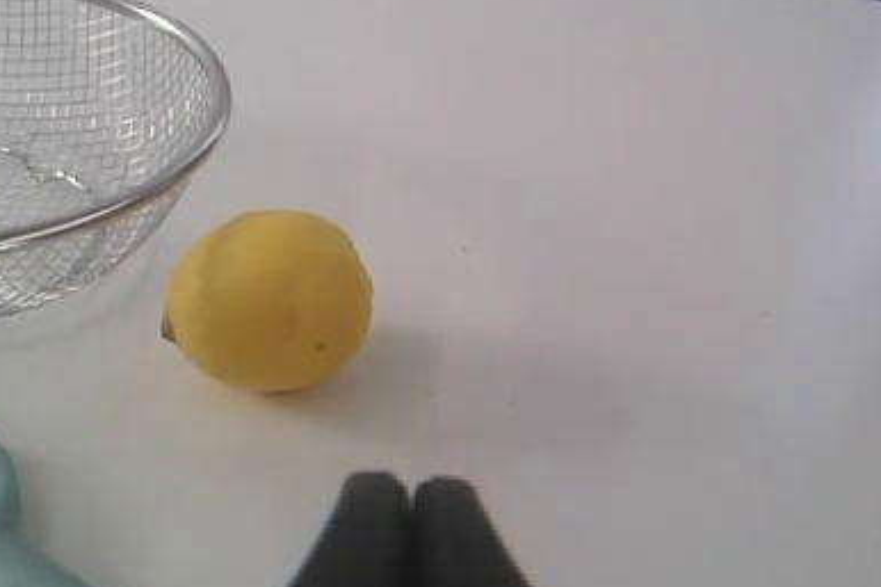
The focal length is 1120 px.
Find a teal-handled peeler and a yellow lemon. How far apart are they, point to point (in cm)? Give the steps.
Teal-handled peeler: at (23, 585), depth ≈ 28.9 cm
Yellow lemon: at (272, 298), depth ≈ 34.0 cm
Offset in the image plane ≈ 9.2 cm
Depth offset = 34.0 − 28.9 = 5.1 cm
Total distance = √(offset in the image plane² + depth offset²) = √(9.2² + 5.1²) = 10.5 cm
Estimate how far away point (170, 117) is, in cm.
42.7
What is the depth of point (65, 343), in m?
0.385
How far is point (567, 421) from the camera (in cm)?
37.1
